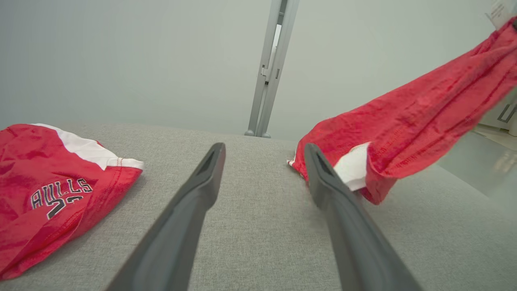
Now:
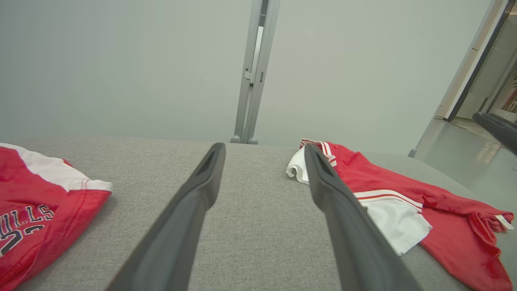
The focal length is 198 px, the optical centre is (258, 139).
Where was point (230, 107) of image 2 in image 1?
[246, 102]
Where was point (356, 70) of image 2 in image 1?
[372, 70]
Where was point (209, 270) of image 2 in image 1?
[230, 243]
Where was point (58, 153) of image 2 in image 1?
[90, 136]
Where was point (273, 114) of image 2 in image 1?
[287, 110]
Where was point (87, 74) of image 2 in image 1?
[112, 66]
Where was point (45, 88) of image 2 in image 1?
[74, 77]
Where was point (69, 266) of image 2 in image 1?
[106, 232]
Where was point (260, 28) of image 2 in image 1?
[278, 26]
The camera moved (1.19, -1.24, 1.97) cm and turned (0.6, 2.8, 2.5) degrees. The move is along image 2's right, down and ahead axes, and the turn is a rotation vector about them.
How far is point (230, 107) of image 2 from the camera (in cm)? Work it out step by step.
In image 1: (246, 102)
Lens distortion: small
With the camera's turn undone = (246, 102) rotated by (-0.6, -2.8, -2.5) degrees = (235, 105)
Parallax in x = 235 − 230 = 5 px, too small to triangulate
Depth by eye ≈ 73.3 cm
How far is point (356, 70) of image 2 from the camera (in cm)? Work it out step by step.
In image 1: (372, 70)
Lens distortion: small
With the camera's turn undone = (372, 70) rotated by (-0.6, -2.8, -2.5) degrees = (356, 70)
Parallax in x = 356 − 356 = 0 px, too small to triangulate
Depth by eye ≈ 76.6 cm
